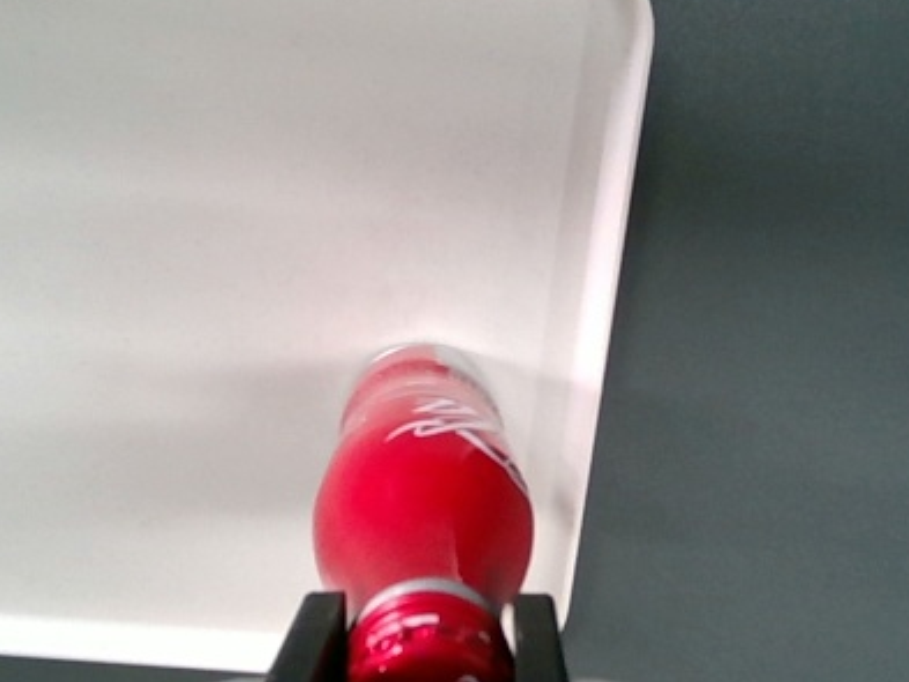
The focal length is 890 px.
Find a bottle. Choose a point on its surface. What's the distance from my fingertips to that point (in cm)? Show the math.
Where the fingertips would meet: at (417, 642), depth ≈ 15.5 cm
Bottle: at (424, 521), depth ≈ 16.3 cm
Ahead = object depth - fingertip depth = 16.3 - 15.5 = 0.8 cm
Right of the fingertips ≈ 0.1 cm
Down from the fingertips ≈ -2.0 cm
Distance = √(ahead² + right² + down²) = √(0.8² + 0.1² + (-2.0)²) = 2.2 cm
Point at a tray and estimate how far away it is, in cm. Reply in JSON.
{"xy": [109, 149], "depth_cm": 28.0}
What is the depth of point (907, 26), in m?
0.300
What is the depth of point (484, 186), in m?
0.293
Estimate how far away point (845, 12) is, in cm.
29.7
